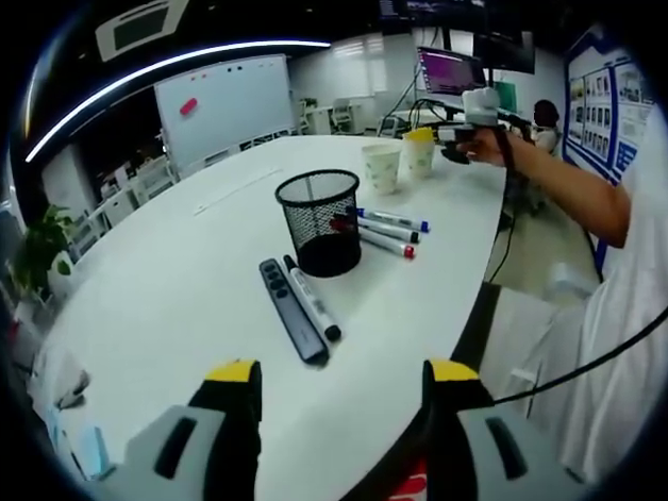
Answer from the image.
1. How far into the scene is the spot at pixel (281, 326), counting from the camera? Measure in cm. Number only.
21.4
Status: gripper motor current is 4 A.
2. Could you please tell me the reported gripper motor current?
4 A.
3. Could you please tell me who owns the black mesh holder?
I can't tell from the photo.
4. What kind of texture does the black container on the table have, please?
A wire mesh texture.
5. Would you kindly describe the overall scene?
This looks like an office or lab, with a large white table in the foreground and a whiteboard and monitors further back. Several items rest on the table, and a person's arm reaches in from the right. The tips of a gripper are visible at the bottom of the view.
